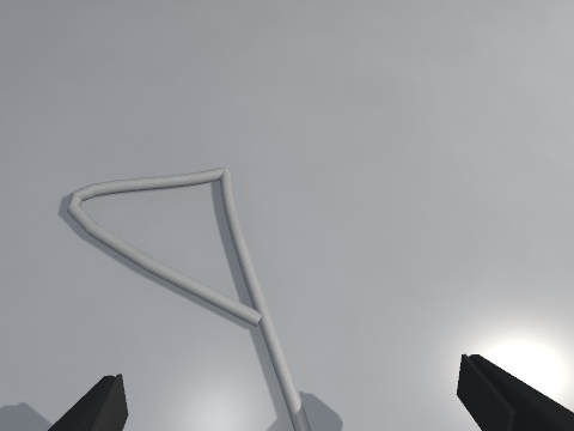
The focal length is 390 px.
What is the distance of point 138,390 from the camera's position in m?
0.131

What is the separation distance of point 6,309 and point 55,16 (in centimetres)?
17.0

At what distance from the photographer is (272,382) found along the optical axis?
13.9 centimetres

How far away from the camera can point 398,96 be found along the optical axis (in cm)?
22.4

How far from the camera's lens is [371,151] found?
0.658 feet

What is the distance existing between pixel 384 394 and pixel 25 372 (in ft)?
0.413

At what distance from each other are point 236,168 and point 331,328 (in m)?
0.084

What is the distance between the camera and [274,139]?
19.5cm

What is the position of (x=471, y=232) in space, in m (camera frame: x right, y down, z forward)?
(0.086, 0.008, 0.185)

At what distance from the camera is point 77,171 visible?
168 millimetres

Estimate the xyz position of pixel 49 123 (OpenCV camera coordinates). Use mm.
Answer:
(-113, -43, 179)

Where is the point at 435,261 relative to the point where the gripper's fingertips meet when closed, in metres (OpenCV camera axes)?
(0.063, -0.028, 0.064)

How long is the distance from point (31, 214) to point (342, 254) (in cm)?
13.1

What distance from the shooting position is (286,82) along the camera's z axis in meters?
0.217

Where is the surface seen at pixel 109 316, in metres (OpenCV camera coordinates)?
(-0.066, 0.038, 0.141)

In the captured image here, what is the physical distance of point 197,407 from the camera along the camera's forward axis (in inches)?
5.17

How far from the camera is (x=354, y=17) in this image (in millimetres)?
256

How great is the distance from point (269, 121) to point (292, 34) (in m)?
0.074
